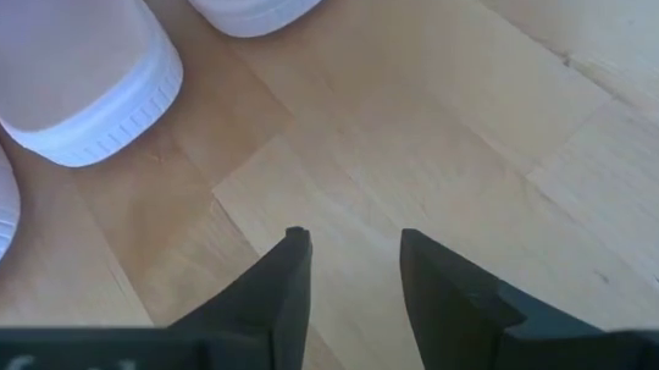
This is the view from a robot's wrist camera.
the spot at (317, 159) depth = 16.2 cm
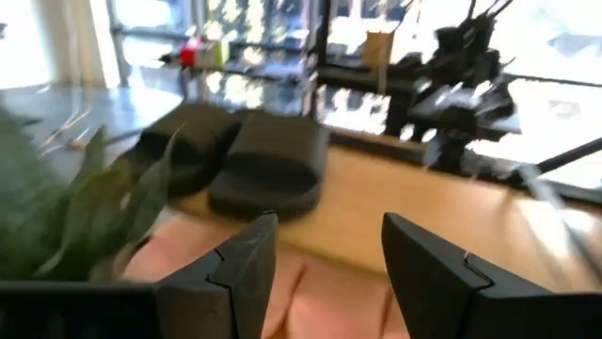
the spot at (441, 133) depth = 74.0 cm
